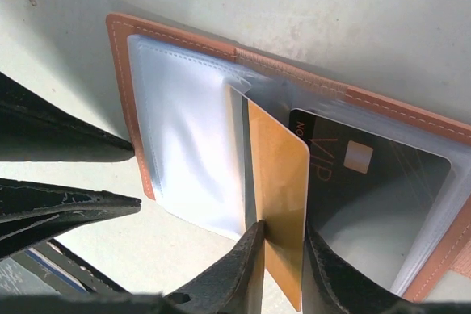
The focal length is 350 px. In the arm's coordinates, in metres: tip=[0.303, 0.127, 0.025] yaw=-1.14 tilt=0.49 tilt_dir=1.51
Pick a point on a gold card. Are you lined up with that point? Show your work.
Gold card: pixel (275, 182)
Going straight down, the gripper lands at: (282, 229)
Offset right in the picture ≈ -0.001 m
Offset up in the picture ≈ 0.027 m
Picture right, in the arm's axes = (cos(yaw), sin(yaw)) = (cos(-1.14), sin(-1.14)) = (0.418, -0.909)
Picture up, in the arm's axes = (-sin(yaw), cos(yaw)) = (0.909, 0.418)
Move = offset right × picture right + offset up × picture up = -0.001 × (0.418, -0.909) + 0.027 × (0.909, 0.418) = (0.024, 0.012) m
Target = tip + move = (0.303, 0.127) + (0.024, 0.012) = (0.327, 0.139) m
Length of the move = √(0.024² + 0.012²) = 0.027 m
Lined up (within 0.02 m)? 0.027 ≥ 0.02, so no
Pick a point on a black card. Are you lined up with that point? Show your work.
Black card: pixel (376, 169)
Going straight down, the gripper lands at: (282, 229)
Offset right in the picture ≈ 0.033 m
Offset up in the picture ≈ 0.039 m
Picture right, in the arm's axes = (cos(yaw), sin(yaw)) = (cos(-1.14), sin(-1.14)) = (0.418, -0.909)
Picture up, in the arm's axes = (-sin(yaw), cos(yaw)) = (0.909, 0.418)
Move = offset right × picture right + offset up × picture up = 0.033 × (0.418, -0.909) + 0.039 × (0.909, 0.418) = (0.049, -0.014) m
Target = tip + move = (0.303, 0.127) + (0.049, -0.014) = (0.352, 0.113) m
Length of the move = √(0.049² + (-0.014)²) = 0.051 m
Lined up (within 0.02 m)? 0.051 ≥ 0.02, so no
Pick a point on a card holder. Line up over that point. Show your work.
Card holder: pixel (433, 125)
Going straight down, the gripper lands at: (282, 229)
Offset right in the picture ≈ 0.047 m
Offset up in the picture ≈ 0.053 m
Picture right, in the arm's axes = (cos(yaw), sin(yaw)) = (cos(-1.14), sin(-1.14)) = (0.418, -0.909)
Picture up, in the arm's axes = (-sin(yaw), cos(yaw)) = (0.909, 0.418)
Move = offset right × picture right + offset up × picture up = 0.047 × (0.418, -0.909) + 0.053 × (0.909, 0.418) = (0.068, -0.021) m
Target = tip + move = (0.303, 0.127) + (0.068, -0.021) = (0.371, 0.106) m
Length of the move = √(0.068² + (-0.021)²) = 0.071 m
Lined up to begin with (within 0.02 m)? 0.071 ≥ 0.02, so no
